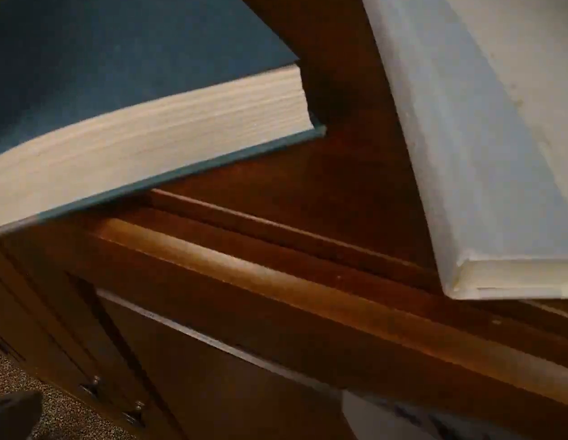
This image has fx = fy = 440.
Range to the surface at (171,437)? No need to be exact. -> 20 in
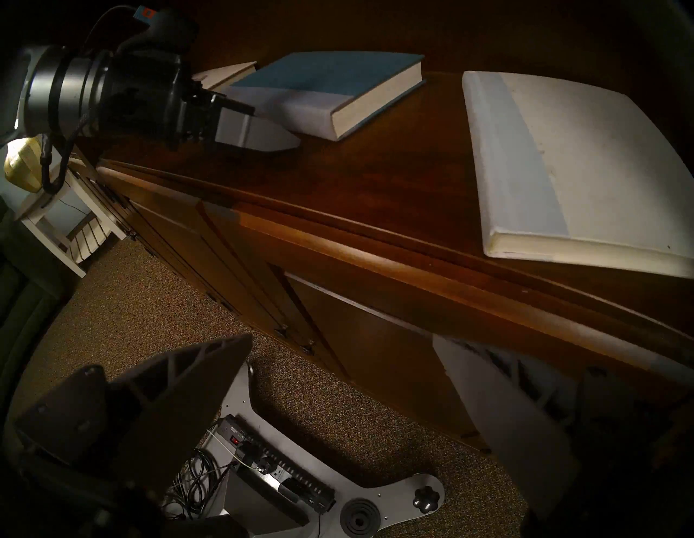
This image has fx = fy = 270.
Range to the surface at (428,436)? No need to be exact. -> 28 in
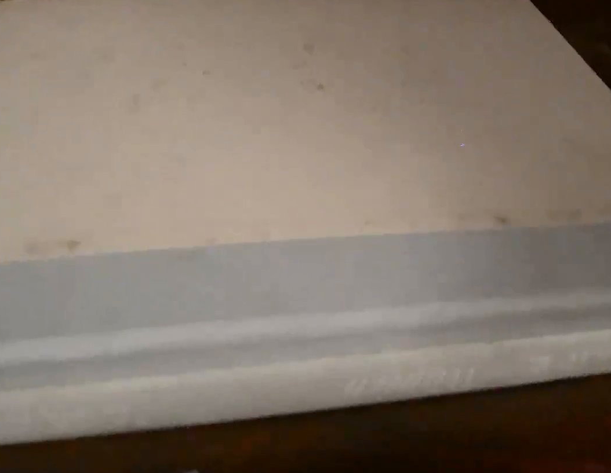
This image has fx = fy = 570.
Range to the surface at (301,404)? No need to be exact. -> 5 in
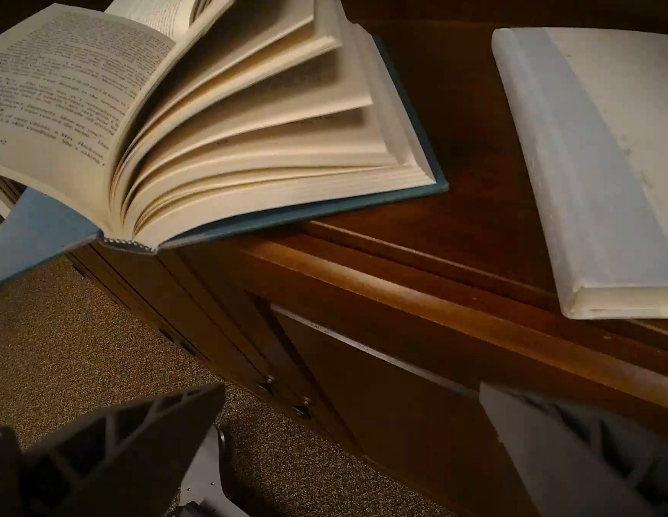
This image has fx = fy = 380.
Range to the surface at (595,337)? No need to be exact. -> 5 in
